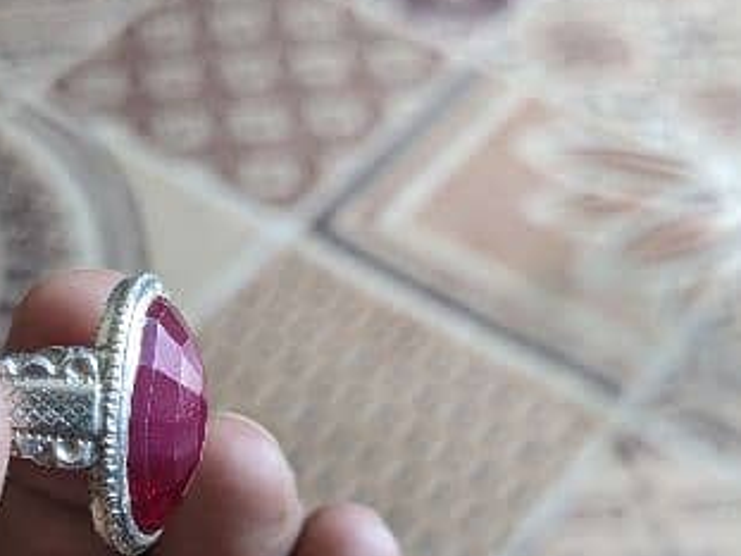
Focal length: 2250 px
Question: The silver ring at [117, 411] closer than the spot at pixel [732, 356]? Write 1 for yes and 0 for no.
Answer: 1

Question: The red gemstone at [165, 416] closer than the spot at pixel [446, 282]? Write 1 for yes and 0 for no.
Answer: 1

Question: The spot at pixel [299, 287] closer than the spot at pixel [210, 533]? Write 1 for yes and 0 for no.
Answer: 0

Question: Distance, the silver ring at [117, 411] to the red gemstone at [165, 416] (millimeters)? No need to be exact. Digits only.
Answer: 6

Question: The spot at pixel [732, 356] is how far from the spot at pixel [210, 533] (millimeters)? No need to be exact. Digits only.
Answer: 96

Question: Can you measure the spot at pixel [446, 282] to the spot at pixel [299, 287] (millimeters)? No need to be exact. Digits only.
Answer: 19

